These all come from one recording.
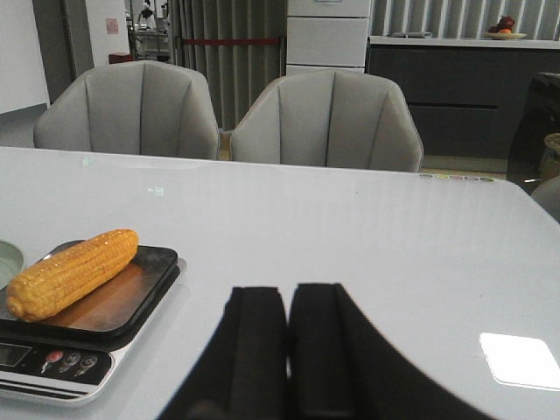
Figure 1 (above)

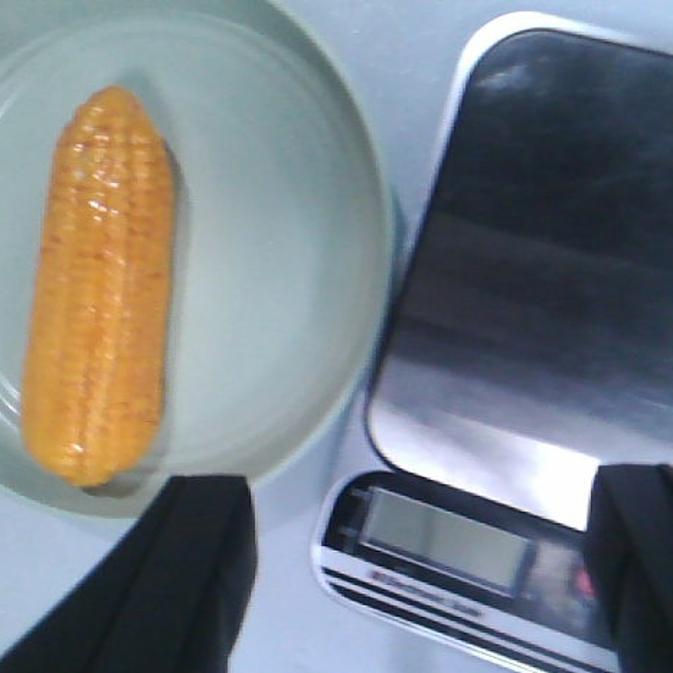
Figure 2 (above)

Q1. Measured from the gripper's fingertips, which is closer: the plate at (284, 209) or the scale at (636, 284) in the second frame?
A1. scale

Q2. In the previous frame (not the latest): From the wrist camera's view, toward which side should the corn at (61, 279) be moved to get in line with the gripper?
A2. right

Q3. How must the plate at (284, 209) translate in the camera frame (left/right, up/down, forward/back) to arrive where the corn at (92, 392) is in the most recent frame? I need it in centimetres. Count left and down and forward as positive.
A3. [6, 6, -2]

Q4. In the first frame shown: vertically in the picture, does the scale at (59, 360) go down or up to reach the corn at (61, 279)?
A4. up

